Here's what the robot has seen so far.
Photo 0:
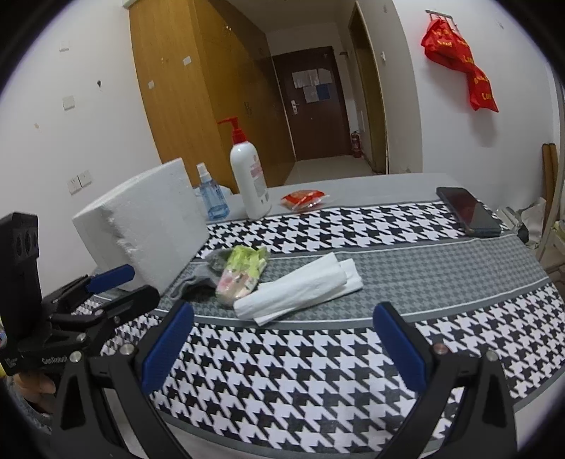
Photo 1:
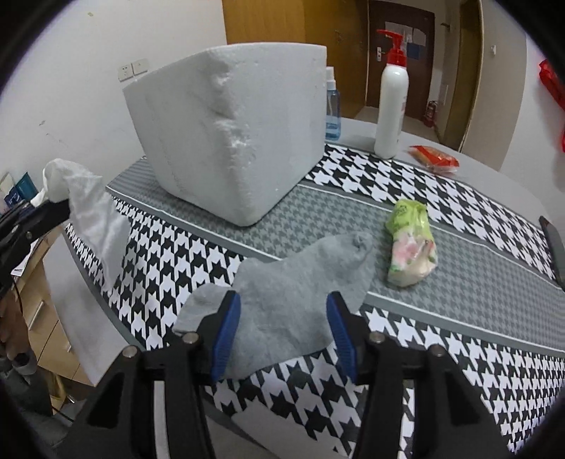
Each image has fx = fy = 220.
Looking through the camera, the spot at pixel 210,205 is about 211 millimetres away.
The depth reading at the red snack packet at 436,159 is 251 millimetres.
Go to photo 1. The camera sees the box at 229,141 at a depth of 137 millimetres.
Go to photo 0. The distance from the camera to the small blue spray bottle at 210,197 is 440 millimetres.
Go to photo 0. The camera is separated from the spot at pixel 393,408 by 109 millimetres.
